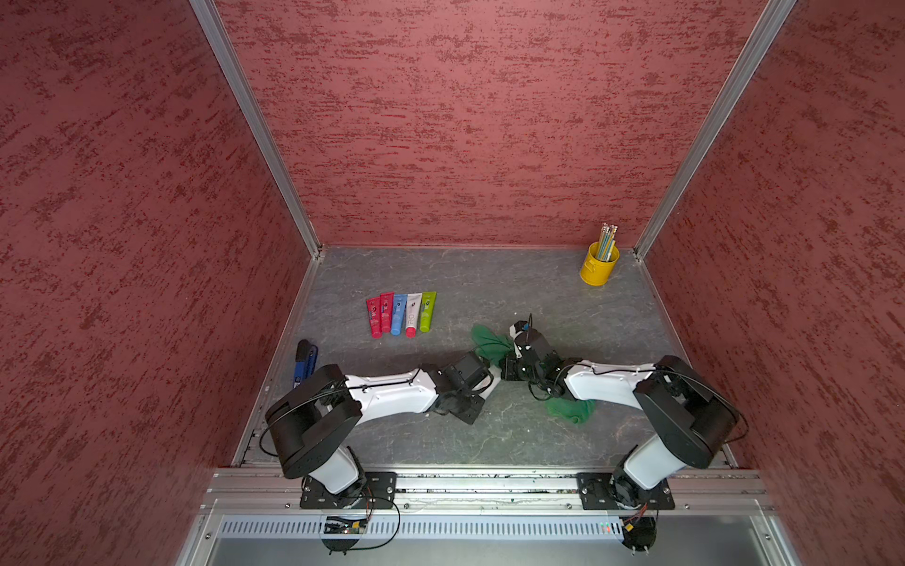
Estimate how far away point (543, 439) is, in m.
0.830
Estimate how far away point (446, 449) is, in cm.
81.2
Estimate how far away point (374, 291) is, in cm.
111.2
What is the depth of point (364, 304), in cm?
107.9
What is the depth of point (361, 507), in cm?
73.0
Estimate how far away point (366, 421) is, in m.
0.514
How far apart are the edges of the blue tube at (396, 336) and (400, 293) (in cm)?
14.7
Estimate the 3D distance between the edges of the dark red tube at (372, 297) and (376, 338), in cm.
14.4
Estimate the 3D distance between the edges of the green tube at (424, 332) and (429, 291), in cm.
14.4
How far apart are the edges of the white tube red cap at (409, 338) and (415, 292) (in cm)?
15.8
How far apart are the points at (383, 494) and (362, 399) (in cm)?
40.6
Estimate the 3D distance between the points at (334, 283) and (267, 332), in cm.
24.5
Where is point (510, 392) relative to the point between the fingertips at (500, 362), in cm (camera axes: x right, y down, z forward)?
2.4, 6.9, -3.4
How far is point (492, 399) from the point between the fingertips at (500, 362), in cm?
9.8
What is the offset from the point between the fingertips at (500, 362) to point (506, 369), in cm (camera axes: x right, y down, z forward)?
0.3, -1.0, -10.9
